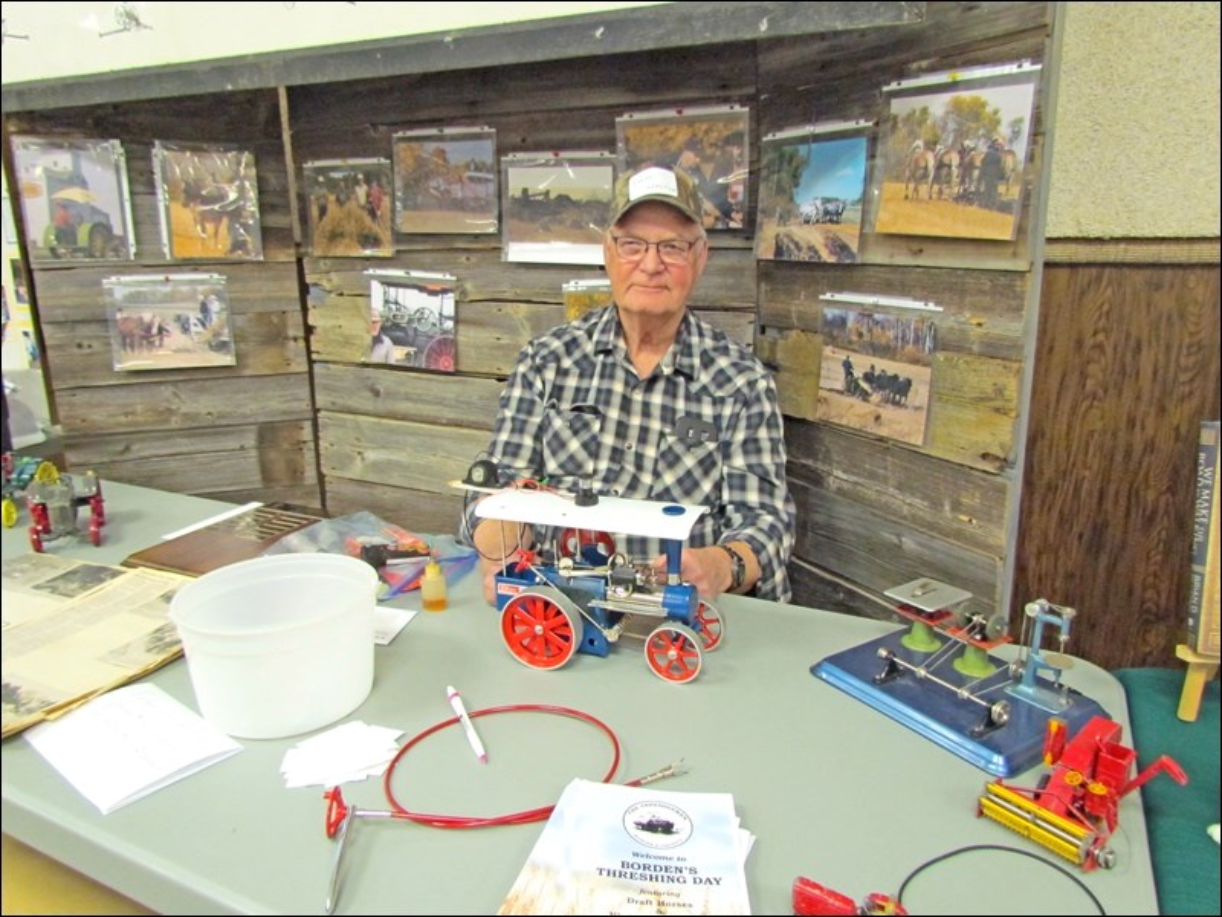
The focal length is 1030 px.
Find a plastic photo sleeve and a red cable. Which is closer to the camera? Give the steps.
Plastic photo sleeve: pixel (956, 153), depth ≈ 154.3 cm
Red cable: pixel (474, 819), depth ≈ 106.2 cm
Compare the depths: 106.2 < 154.3
Closer: red cable
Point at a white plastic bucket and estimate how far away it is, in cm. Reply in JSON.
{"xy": [278, 642], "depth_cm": 116.4}
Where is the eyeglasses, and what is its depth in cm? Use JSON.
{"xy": [663, 246], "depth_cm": 176.2}
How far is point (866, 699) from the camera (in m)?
1.26
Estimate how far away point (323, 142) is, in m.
2.40
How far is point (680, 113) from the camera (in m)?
1.99
